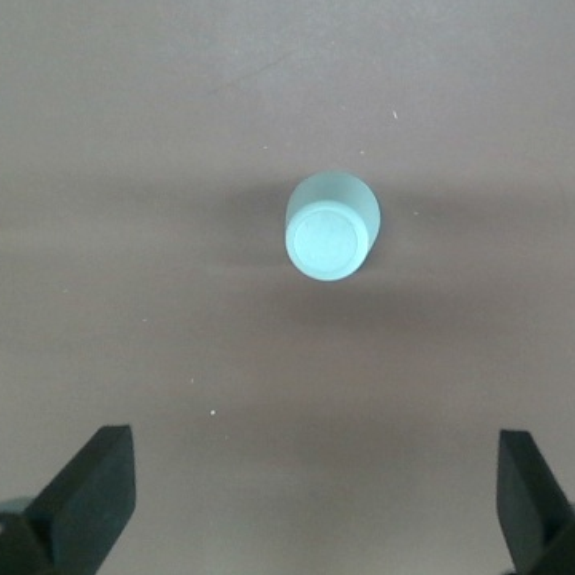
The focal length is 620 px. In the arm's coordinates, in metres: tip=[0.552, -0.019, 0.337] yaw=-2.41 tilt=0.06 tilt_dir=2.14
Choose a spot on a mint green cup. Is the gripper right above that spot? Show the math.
Mint green cup: pixel (333, 227)
Going straight down, the gripper lands at: (347, 239)
Gap right in the picture ≈ -0.010 m
Gap up in the picture ≈ 0.009 m
Picture right, in the arm's axes = (cos(yaw), sin(yaw)) = (cos(-2.41), sin(-2.41)) = (-0.744, -0.668)
Picture up, in the arm's axes = (-sin(yaw), cos(yaw)) = (0.668, -0.744)
Move = gap right * picture right + gap up * picture up = -0.010 * (-0.744, -0.668) + 0.009 * (0.668, -0.744) = (0.013, 0.000) m
Target = tip + move = (0.552, -0.019) + (0.013, 0.000) = (0.565, -0.019) m
Distance to move = sqrt(0.013^2 + 0.000^2) = 0.013 m
Lined up (within 0.02 m)? 0.013 < 0.02, so yes
